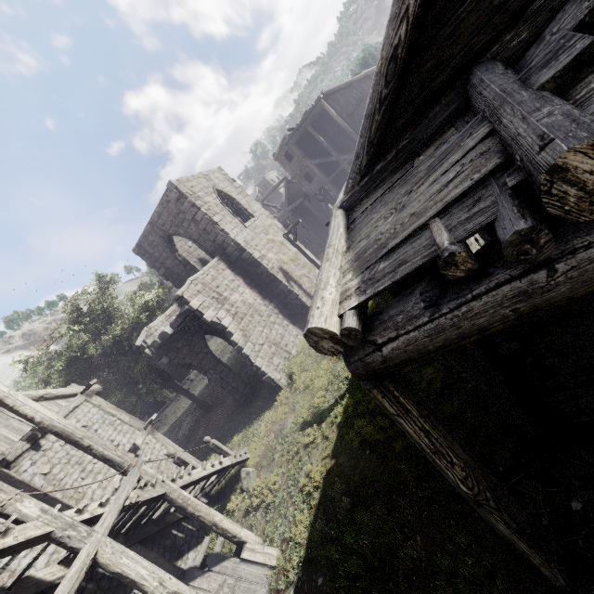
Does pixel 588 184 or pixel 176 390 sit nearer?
pixel 588 184

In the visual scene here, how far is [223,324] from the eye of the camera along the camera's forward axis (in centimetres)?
1442

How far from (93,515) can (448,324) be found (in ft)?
26.6

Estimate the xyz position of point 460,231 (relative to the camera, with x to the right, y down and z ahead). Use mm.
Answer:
(1193, -476, 2162)

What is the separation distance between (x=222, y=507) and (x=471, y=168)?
1409 centimetres

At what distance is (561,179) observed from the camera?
158 centimetres

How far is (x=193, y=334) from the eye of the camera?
16984 mm

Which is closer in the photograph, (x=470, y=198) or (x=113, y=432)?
(x=470, y=198)

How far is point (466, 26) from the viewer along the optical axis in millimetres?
2922

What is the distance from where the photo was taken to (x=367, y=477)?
24.9 feet

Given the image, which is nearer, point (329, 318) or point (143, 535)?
point (329, 318)

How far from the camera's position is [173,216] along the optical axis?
17.4m

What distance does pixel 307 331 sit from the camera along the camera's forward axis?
302 centimetres

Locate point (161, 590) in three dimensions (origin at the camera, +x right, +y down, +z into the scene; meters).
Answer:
(-2.72, 5.92, 5.98)

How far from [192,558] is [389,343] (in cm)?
1135

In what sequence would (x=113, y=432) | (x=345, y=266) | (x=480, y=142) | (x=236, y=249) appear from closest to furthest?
(x=480, y=142) → (x=345, y=266) → (x=113, y=432) → (x=236, y=249)

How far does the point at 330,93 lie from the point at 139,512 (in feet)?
106

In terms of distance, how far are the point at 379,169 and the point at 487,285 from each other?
8.14 ft

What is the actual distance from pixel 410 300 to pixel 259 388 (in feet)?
51.9

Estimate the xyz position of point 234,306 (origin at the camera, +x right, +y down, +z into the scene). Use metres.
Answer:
(-3.33, 0.52, 15.80)

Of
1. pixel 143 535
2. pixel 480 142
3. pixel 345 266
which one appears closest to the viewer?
pixel 480 142

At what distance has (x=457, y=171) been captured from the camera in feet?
8.23

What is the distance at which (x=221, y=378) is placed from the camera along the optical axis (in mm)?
16422
